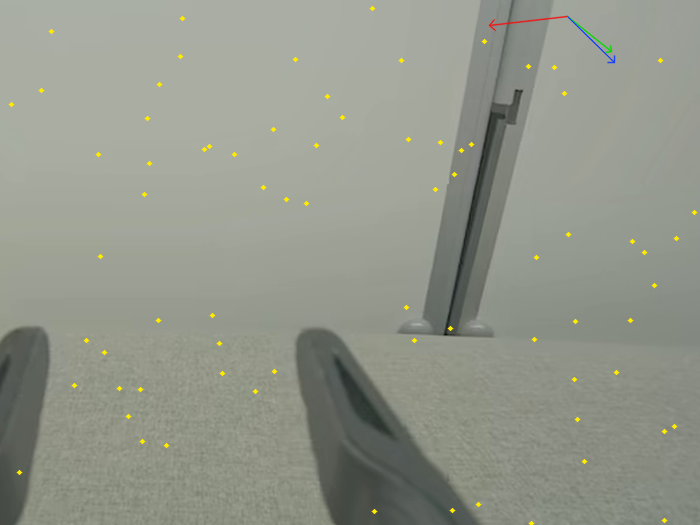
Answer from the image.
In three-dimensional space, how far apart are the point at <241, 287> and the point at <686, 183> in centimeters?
roughly 49.9 centimeters
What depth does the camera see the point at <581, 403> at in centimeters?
roughly 41.9 centimeters
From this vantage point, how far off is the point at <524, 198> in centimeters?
roughly 79.3 centimeters
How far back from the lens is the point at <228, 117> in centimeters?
roughly 70.0 centimeters
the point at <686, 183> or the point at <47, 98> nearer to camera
the point at <47, 98>
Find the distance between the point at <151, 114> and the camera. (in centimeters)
roughly 68.6 centimeters
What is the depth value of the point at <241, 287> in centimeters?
roughly 77.3 centimeters
